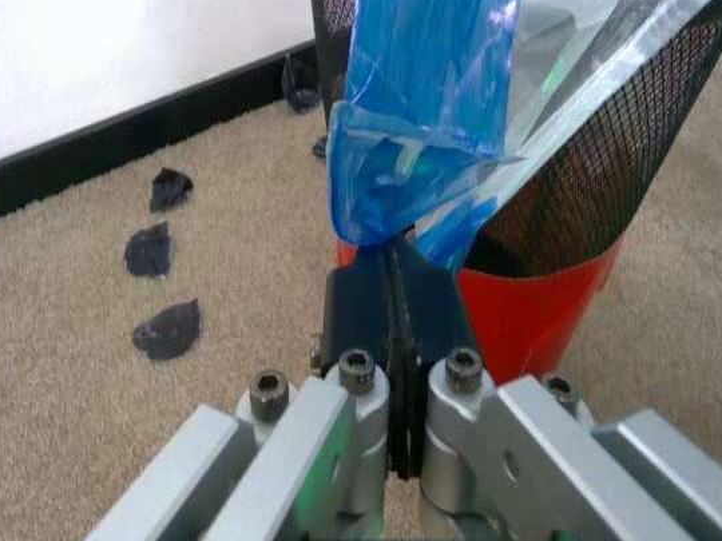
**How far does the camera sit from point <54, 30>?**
16.6 inches.

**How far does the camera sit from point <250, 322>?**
15.9 inches.

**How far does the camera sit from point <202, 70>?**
20.7 inches.

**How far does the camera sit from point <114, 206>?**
19.0 inches.

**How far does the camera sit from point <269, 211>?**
19.1 inches.

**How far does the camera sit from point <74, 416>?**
13.9 inches.

